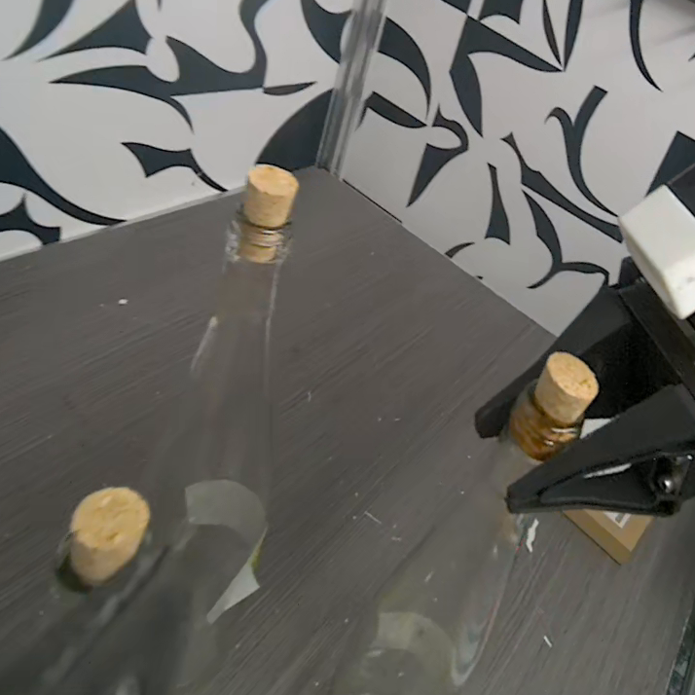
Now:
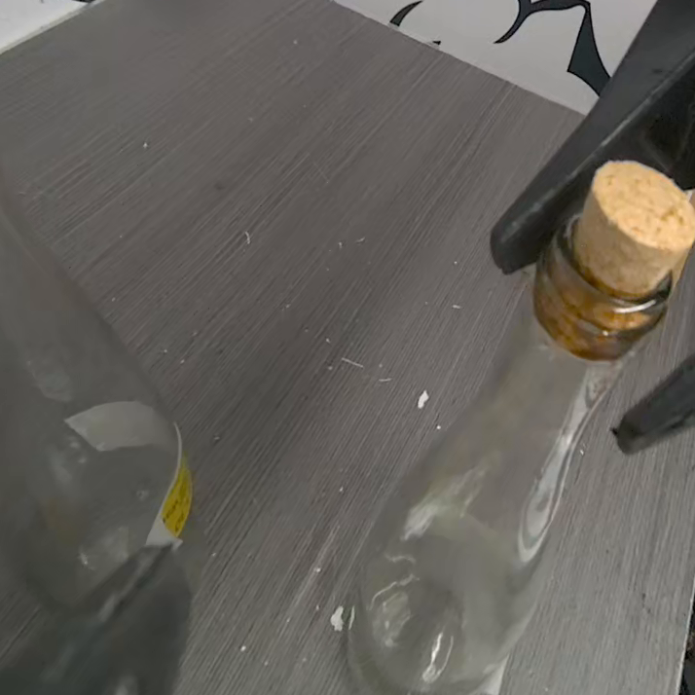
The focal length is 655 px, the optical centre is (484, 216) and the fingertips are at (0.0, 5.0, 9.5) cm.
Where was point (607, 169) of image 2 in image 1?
[555, 355]
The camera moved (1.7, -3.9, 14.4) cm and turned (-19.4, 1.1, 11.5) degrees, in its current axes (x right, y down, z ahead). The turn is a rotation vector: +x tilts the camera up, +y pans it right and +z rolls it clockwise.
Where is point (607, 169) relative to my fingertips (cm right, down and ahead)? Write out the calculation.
Match in image 1: (555, 355)
Lens distortion: small, but non-square pixels can throw off triangulation
Estimated depth ~ 13.4 cm
Right of the camera = (x - centre x) * depth / focal length = (607 - 484) * 13.4 / 655 = 2.5 cm
Down from the camera = (y - centre y) * depth / focal length = (169 - 216) * 13.4 / 655 = -1.0 cm
Offset = (right, down, depth) - fingertips = (2.5, -1.0, 13.4) - (0.0, 5.0, 9.5) = (2.5, -6.0, 3.9) cm
Would closing now pinch that exact spot? no
